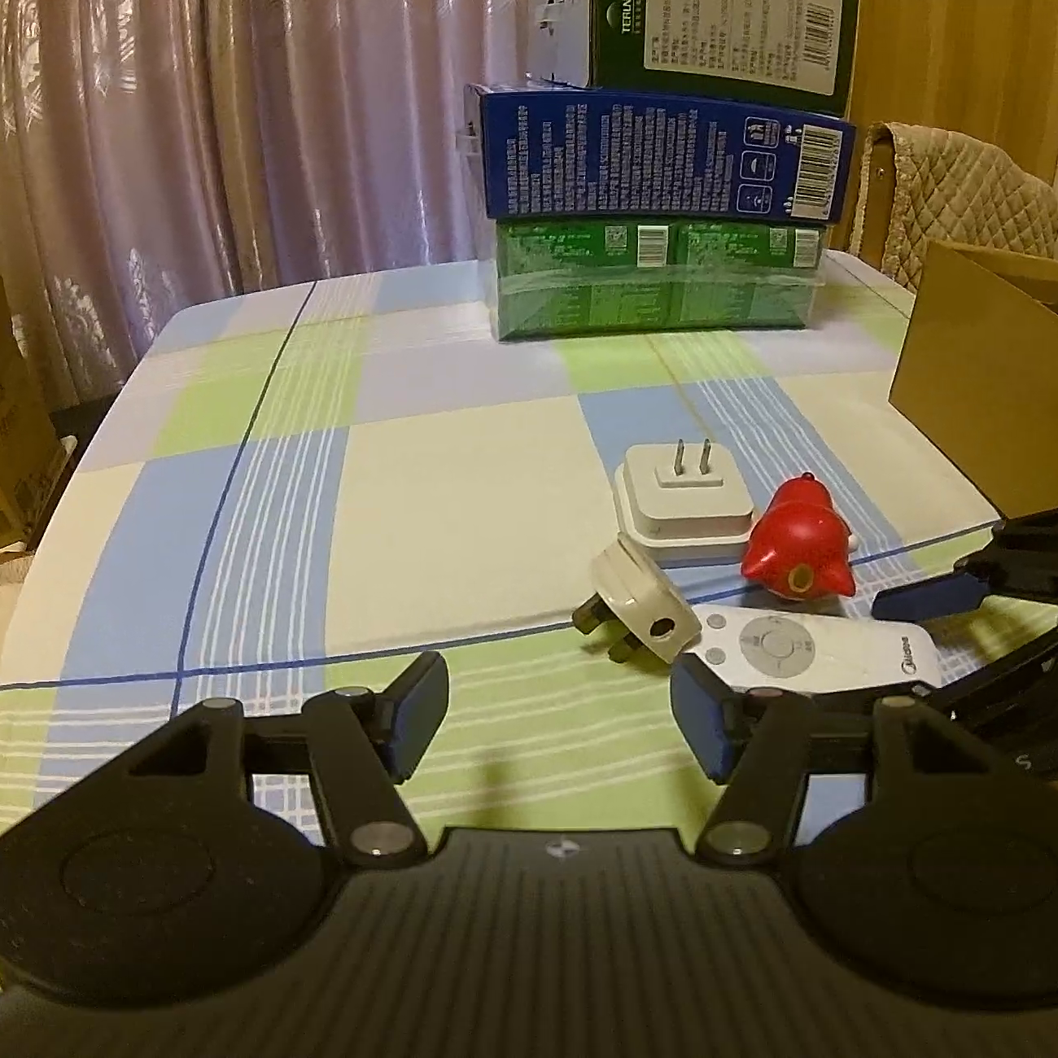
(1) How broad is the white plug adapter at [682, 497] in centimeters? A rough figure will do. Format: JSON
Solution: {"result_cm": 6}
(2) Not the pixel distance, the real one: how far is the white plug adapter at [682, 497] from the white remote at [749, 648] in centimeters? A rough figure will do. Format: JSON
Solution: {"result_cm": 8}
